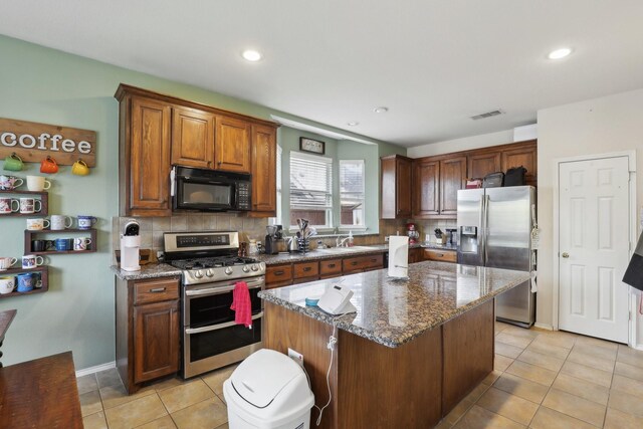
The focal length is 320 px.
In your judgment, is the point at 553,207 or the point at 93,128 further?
the point at 553,207

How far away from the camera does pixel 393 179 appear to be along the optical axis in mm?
5164

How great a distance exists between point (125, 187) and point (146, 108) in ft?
2.26

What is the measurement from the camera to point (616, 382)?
8.41ft

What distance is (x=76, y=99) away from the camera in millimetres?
2619

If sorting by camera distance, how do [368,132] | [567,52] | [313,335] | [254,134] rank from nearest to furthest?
[313,335]
[567,52]
[254,134]
[368,132]

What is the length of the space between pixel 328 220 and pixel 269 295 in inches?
133

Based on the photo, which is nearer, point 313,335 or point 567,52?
point 313,335

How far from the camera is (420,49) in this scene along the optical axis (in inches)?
98.6

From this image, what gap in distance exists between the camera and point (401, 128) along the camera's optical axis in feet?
15.2

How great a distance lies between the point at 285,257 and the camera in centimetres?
332

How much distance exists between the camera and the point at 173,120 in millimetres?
2801

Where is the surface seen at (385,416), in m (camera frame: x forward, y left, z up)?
(1.65, -0.33, -1.06)

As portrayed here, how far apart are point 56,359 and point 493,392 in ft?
9.54

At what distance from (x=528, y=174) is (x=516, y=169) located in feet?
0.83

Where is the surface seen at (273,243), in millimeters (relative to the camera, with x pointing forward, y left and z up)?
(3580, 542, -331)

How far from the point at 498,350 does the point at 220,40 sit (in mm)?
3812

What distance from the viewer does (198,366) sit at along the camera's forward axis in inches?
102

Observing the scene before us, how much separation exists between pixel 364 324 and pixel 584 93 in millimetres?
3737

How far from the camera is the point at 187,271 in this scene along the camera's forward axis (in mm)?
2502

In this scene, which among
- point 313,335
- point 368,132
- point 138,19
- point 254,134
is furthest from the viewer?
point 368,132

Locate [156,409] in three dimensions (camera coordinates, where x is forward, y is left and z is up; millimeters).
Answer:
(2193, 1150, -1357)

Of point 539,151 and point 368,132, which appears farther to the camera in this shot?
point 368,132
